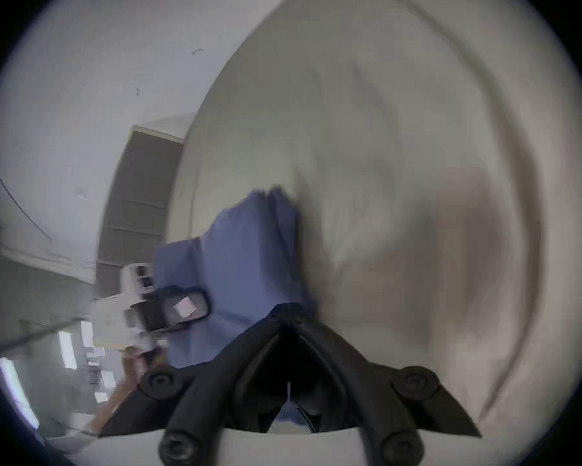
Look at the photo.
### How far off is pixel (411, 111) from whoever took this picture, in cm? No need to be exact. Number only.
8

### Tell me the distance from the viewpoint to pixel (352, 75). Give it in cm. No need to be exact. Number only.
11

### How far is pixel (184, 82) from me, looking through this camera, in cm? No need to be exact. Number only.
62

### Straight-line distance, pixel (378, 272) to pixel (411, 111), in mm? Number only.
101

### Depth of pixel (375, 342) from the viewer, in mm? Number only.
90

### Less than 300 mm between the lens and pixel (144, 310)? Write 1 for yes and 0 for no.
1

